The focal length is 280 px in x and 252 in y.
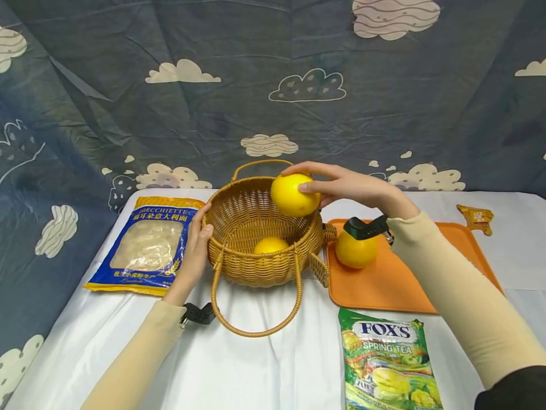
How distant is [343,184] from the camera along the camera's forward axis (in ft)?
1.225

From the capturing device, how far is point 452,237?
567mm

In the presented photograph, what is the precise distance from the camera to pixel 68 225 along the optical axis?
475 millimetres

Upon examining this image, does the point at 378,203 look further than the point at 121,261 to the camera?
No

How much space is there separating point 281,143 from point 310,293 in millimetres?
350

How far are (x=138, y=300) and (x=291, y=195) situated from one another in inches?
14.42

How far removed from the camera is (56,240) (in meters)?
0.451

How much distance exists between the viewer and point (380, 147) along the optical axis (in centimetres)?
59.0

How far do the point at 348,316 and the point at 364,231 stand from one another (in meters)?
0.194

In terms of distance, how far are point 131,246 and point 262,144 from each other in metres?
0.362

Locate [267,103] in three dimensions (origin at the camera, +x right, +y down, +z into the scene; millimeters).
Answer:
(-10, -213, 521)

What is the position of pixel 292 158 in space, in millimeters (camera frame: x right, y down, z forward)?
(43, -117, 623)

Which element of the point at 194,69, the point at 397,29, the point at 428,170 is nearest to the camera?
the point at 397,29

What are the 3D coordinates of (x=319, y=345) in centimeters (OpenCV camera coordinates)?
(7.5, 25.3, 44.8)

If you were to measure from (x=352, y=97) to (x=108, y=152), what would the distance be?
528 millimetres

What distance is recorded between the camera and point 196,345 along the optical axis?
45.6 cm

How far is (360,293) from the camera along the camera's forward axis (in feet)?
1.659

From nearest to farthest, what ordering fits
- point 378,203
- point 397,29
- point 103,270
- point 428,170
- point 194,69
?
point 378,203, point 397,29, point 194,69, point 103,270, point 428,170

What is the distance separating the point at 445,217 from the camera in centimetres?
61.0

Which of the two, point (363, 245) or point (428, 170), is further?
point (428, 170)

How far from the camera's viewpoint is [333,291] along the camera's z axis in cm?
50.8

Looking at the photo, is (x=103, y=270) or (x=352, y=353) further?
(x=103, y=270)

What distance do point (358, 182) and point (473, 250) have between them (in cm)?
35.7
